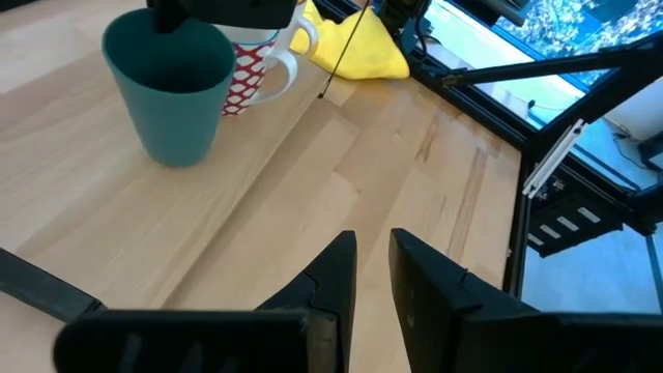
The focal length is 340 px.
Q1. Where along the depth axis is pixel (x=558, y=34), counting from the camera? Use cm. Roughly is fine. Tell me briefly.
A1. The depth of pixel (x=558, y=34) is 294 cm.

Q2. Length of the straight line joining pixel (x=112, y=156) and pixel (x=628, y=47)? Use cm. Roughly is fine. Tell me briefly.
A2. Measured point to point, pixel (x=112, y=156) and pixel (x=628, y=47) are 69 cm apart.

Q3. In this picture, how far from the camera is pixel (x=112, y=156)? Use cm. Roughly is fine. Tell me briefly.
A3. Pixel (x=112, y=156) appears at a camera distance of 31 cm.

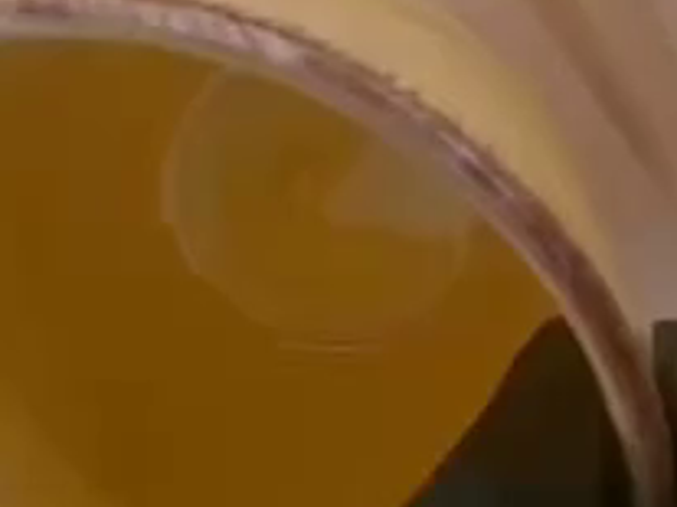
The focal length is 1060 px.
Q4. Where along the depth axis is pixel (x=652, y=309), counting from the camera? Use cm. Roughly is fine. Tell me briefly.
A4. The depth of pixel (x=652, y=309) is 17 cm.

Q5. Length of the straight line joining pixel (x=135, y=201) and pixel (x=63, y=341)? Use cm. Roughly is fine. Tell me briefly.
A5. Measured point to point, pixel (x=135, y=201) and pixel (x=63, y=341) are 2 cm apart.

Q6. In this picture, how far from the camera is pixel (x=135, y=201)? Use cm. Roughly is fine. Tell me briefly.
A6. Pixel (x=135, y=201) appears at a camera distance of 16 cm.

